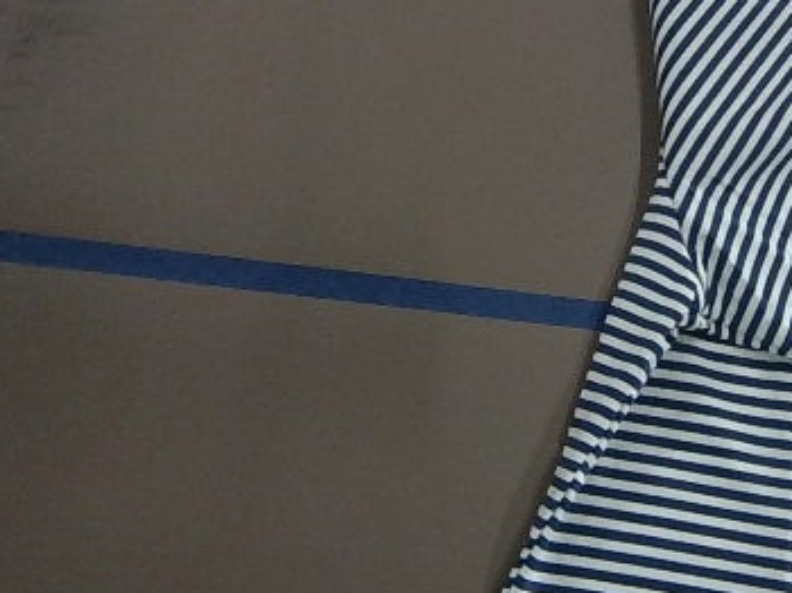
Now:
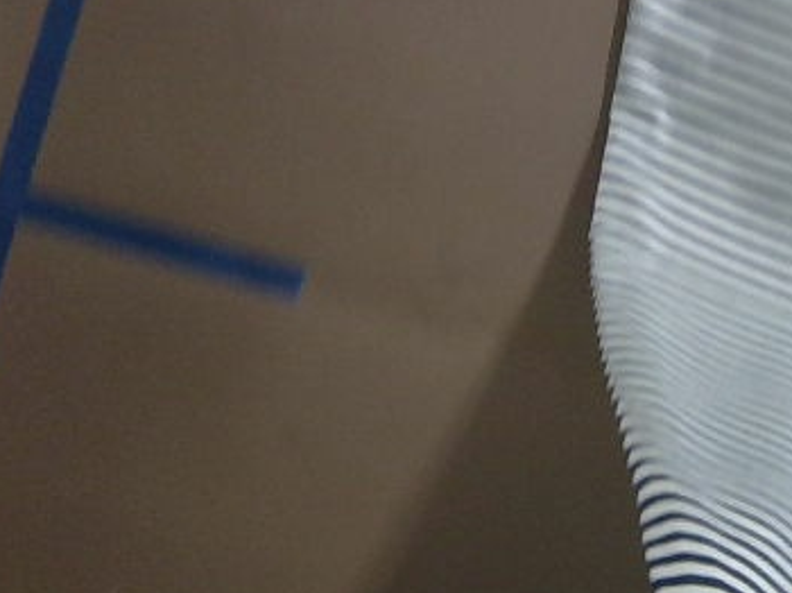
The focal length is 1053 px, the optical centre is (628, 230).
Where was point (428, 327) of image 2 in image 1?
out of view
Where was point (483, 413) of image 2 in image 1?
out of view
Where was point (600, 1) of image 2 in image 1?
out of view
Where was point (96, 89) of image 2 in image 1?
out of view
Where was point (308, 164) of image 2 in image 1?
out of view
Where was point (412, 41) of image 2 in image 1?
out of view
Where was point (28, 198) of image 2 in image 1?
out of view
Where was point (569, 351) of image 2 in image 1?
out of view
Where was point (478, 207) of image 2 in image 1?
out of view
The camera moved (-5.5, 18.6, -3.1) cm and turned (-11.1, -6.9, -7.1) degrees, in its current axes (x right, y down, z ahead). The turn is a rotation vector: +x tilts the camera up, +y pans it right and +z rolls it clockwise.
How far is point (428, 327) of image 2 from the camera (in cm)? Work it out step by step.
Same point in image 1: out of view, so can't triangulate
Estimated depth ≈ 33.5 cm
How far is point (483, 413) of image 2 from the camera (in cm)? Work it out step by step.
Same point in image 1: out of view, so can't triangulate
Estimated depth ≈ 33.2 cm
